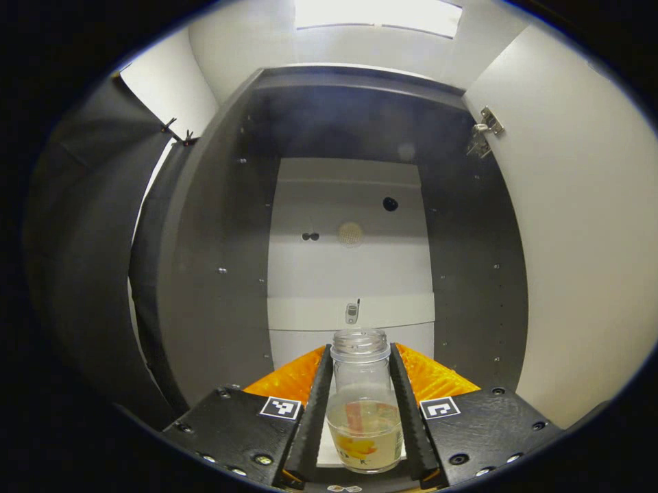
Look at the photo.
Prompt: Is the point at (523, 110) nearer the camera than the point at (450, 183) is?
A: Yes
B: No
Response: A: Yes

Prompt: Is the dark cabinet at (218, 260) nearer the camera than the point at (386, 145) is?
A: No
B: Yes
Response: B: Yes

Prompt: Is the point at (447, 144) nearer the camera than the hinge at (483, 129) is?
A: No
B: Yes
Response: A: No

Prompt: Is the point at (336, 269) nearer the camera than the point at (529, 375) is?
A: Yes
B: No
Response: B: No

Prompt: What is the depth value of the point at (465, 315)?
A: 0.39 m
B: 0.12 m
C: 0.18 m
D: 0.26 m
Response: D: 0.26 m

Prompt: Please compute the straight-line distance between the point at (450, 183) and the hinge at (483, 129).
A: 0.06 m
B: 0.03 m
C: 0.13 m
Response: C: 0.13 m

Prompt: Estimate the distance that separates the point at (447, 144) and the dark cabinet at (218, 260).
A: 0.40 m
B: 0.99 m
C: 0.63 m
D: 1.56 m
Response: A: 0.40 m

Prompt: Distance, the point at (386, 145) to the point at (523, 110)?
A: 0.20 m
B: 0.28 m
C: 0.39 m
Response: B: 0.28 m

